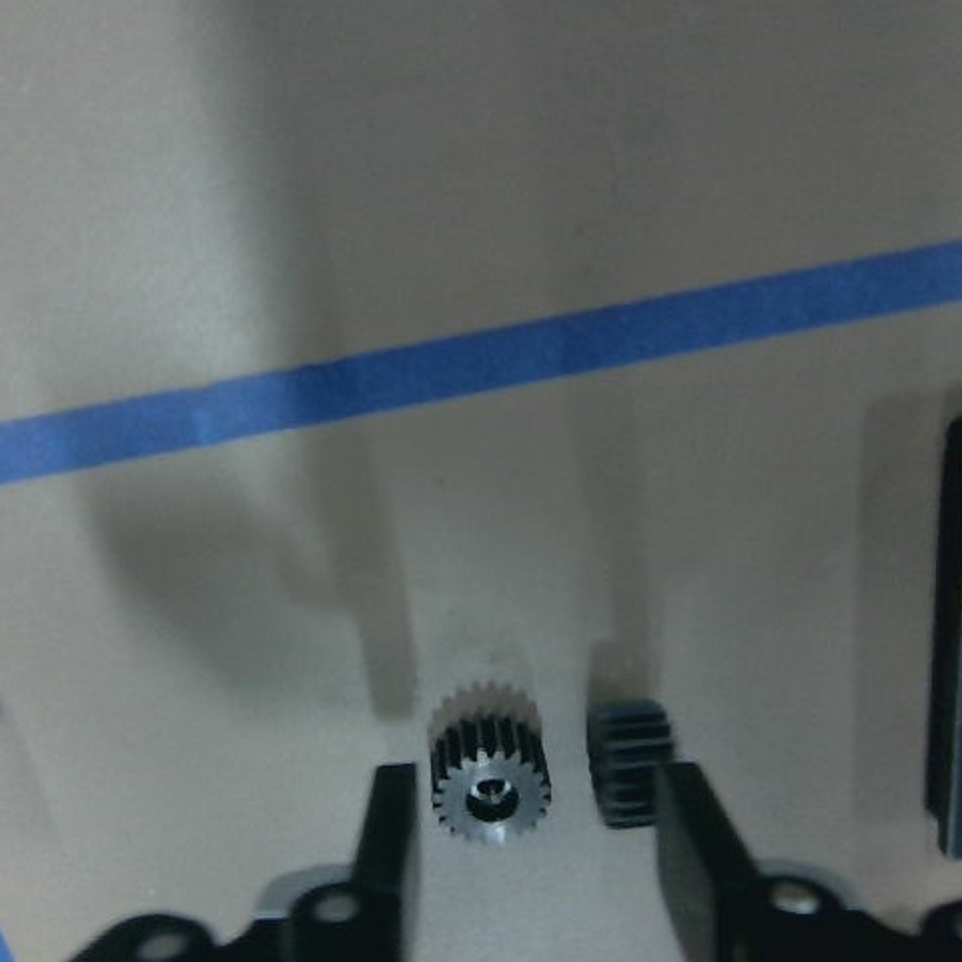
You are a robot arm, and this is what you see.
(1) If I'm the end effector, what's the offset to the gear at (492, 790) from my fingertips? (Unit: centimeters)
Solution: left by 0.8, up by 0.1, forward by 0.8
